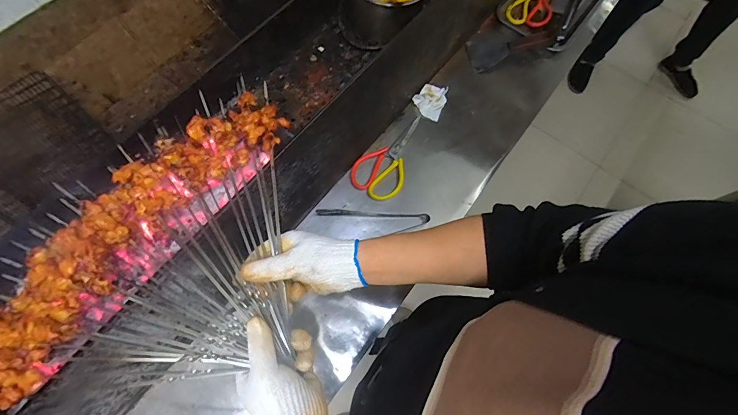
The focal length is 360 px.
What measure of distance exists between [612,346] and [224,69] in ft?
1.94

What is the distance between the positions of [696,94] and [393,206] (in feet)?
6.48

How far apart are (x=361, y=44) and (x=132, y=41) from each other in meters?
0.50

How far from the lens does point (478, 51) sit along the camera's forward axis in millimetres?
904

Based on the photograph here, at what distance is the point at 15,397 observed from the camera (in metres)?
0.38

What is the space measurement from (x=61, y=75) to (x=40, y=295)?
1.663 ft

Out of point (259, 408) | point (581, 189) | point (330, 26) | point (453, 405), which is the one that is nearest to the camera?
point (453, 405)

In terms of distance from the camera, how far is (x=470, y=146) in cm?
81.2

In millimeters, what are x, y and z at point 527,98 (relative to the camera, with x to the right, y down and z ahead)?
(396, -273, 891)

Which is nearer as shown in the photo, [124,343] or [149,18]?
[124,343]

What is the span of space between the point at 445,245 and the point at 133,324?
1.240 feet

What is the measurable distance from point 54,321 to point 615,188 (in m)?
1.94

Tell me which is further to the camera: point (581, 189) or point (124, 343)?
point (581, 189)

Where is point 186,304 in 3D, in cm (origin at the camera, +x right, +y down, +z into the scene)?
(-22.0, 11.7, 42.7)

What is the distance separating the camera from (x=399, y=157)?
30.93 inches

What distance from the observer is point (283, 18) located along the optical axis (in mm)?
682

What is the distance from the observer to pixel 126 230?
0.43 meters

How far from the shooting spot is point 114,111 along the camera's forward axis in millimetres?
779

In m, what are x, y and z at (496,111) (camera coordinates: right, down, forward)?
(0.309, -0.232, 0.858)

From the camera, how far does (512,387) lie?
0.24 m

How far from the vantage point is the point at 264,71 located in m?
0.65

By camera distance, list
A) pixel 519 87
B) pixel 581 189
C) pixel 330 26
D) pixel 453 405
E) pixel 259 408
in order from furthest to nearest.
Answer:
pixel 581 189, pixel 519 87, pixel 330 26, pixel 259 408, pixel 453 405

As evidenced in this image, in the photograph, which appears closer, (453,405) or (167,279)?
(453,405)
